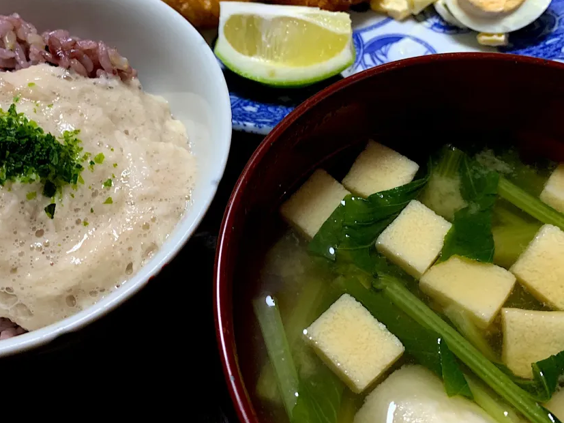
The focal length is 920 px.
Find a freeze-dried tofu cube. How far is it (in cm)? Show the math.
Location: (354, 343)
Endpoints: (322, 313), (384, 371)
Span in the image = √((384 - 322)² + (371 - 313)²) = 85 px
Actual span ≈ 2.1 cm
Depth = focal length × actual span / span in the image = 920 × 2.1 / 85 = 22.7 cm
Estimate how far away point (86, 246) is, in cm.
23.3
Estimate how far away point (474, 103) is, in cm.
24.8
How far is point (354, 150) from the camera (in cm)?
25.2
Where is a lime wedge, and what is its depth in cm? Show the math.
Location: (284, 42)
Endpoints: (218, 35), (353, 49)
Span in the image = √((353 - 218)² + (49 - 35)²) = 136 px
Actual span ≈ 4.6 cm
Depth = focal length × actual span / span in the image = 920 × 4.6 / 136 = 31.1 cm
